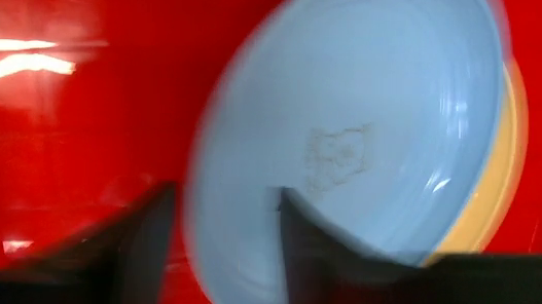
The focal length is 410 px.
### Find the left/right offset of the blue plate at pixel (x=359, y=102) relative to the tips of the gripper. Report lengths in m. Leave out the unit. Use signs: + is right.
0.070

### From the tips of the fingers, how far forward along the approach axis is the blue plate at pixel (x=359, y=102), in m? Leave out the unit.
0.076

